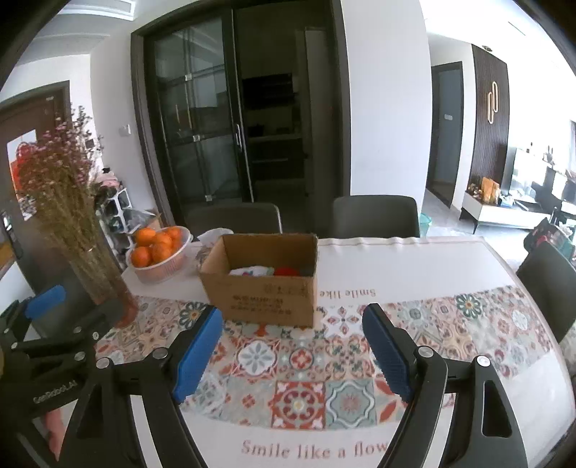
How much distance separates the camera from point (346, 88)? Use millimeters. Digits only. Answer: 1092
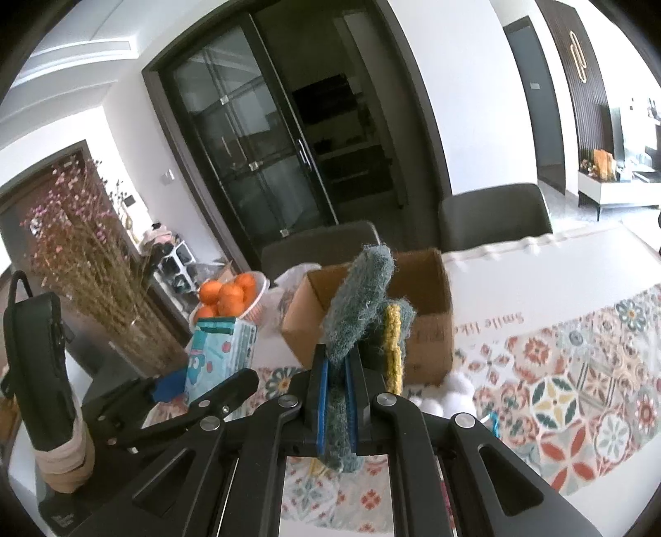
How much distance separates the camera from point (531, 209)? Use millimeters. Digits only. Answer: 559
